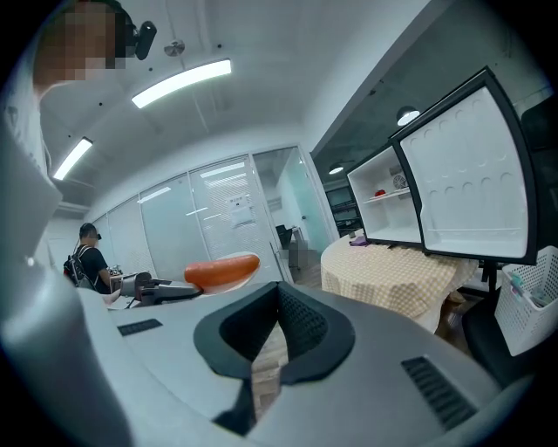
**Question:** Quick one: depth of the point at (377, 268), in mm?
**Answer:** Approximately 441mm.

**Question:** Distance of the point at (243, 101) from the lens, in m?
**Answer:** The depth is 1.911m.

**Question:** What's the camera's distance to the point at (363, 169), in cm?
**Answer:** 61.8cm or so.

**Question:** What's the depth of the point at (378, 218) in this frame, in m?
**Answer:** I'd estimate 0.694m.

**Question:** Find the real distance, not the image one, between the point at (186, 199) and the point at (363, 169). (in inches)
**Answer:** I get 86.7in.

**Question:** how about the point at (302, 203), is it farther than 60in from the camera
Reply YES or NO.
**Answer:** YES

